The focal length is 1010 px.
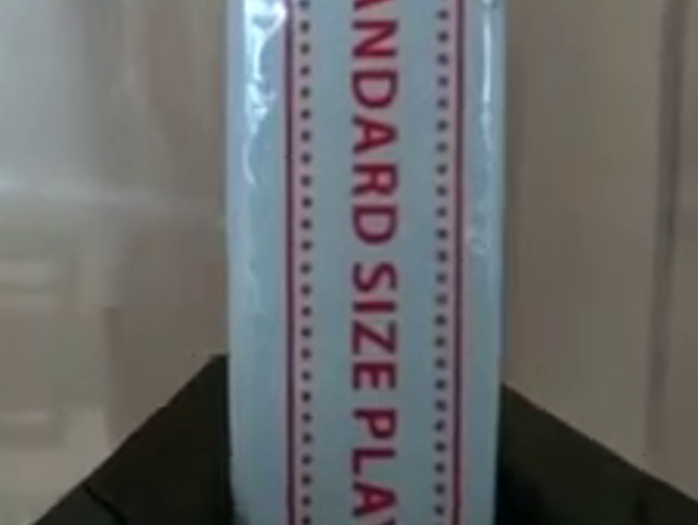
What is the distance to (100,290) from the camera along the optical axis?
13.8 cm

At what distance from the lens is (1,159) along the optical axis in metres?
0.135

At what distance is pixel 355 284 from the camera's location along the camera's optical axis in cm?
7.7

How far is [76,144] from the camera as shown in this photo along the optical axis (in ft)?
0.445

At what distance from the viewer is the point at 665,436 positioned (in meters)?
0.148

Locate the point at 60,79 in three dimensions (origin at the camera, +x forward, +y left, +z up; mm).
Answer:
(134, 40, 25)

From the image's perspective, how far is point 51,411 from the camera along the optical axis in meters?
0.140

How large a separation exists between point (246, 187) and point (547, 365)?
80mm

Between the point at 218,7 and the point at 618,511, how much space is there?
0.089 metres

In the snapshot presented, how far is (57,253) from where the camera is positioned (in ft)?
0.450

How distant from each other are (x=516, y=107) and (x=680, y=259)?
31 mm

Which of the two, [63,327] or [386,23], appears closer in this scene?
[386,23]

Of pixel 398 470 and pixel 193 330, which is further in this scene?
pixel 193 330

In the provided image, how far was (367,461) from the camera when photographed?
7.8cm

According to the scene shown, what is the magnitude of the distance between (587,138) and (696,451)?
0.155 ft

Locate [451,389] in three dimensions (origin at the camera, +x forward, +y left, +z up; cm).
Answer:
(7.9, -0.8, -1.0)

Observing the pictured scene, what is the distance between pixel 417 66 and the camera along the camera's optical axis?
2.95 inches

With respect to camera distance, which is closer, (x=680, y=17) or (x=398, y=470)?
(x=398, y=470)

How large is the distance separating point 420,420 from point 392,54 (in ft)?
0.091

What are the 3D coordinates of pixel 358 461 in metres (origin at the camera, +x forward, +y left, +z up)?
(0.078, 0.000, -0.015)

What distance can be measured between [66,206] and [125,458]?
66 millimetres
